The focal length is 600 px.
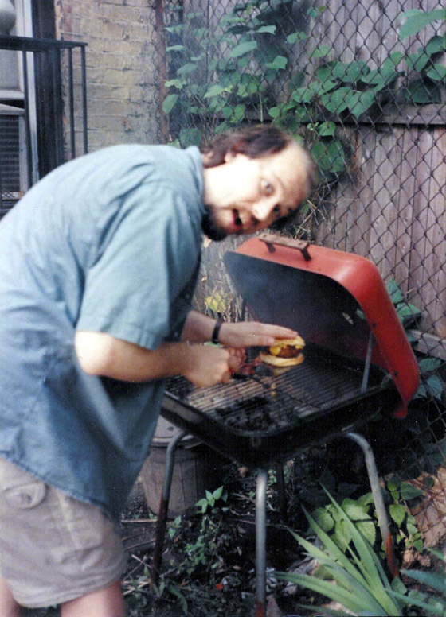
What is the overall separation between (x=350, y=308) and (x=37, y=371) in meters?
1.37

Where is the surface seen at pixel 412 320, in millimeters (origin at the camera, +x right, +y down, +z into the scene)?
(1120, 68, 3514)

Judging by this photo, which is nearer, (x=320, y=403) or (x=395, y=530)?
(x=320, y=403)

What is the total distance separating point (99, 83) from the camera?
16.5 feet

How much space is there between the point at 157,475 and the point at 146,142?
3273 mm

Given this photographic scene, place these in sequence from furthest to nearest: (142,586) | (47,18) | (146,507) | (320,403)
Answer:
(47,18), (146,507), (142,586), (320,403)

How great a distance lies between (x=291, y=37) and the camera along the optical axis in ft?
13.2

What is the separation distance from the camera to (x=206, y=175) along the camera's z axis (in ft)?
6.02

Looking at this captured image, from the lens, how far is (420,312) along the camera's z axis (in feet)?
11.6

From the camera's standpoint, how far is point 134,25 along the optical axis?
5184 millimetres

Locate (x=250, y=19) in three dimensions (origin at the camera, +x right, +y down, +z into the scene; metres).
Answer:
(0.20, -2.11, 4.34)

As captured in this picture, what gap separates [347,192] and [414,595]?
242 cm

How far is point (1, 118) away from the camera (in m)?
4.80

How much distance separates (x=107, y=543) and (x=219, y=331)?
957mm

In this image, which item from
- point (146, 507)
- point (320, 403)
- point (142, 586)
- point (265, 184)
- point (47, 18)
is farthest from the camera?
point (47, 18)

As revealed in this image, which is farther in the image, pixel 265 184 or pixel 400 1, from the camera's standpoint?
pixel 400 1

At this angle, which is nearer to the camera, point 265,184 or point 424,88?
point 265,184

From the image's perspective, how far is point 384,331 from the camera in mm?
2301

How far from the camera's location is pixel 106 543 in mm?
1938

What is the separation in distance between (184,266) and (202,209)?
23cm

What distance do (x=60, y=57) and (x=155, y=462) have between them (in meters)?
3.36

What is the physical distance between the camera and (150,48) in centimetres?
530

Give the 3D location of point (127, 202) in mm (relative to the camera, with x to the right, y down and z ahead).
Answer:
(-250, -277, 1552)
